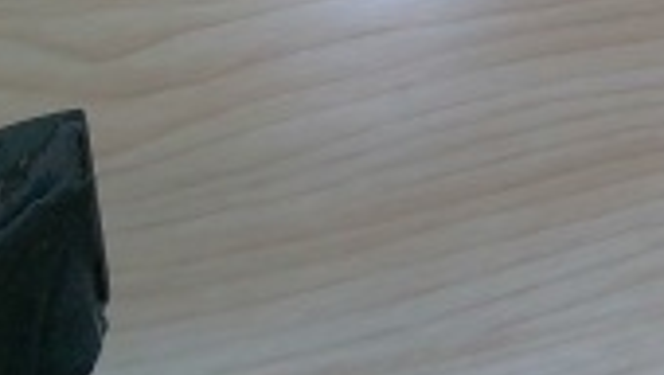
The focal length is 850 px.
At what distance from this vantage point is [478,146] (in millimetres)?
163

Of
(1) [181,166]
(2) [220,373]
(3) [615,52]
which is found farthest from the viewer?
(3) [615,52]

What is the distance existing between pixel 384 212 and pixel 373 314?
21mm

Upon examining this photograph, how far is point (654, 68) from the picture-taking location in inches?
7.04

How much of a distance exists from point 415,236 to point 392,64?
4.3 cm

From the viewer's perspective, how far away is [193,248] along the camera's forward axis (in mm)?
147

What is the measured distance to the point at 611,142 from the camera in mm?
165

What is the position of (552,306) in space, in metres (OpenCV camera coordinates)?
(0.038, 0.020, 0.142)

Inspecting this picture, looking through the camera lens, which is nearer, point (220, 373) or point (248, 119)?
point (220, 373)

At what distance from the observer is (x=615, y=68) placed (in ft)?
0.585

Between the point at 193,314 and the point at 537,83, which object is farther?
the point at 537,83

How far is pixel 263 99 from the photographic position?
6.62 inches

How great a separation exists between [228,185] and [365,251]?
0.028 metres

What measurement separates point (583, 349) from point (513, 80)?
0.062 metres

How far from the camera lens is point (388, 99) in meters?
0.170

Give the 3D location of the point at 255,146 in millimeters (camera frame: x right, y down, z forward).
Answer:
(-14, -8, 161)

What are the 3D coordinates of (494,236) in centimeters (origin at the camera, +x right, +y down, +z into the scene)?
(2.9, 0.9, 15.1)

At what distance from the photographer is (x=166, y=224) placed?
5.89 inches

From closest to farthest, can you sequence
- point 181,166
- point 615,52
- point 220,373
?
point 220,373
point 181,166
point 615,52

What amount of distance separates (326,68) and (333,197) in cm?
3.3

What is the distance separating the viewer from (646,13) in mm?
190

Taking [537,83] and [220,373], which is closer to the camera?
[220,373]
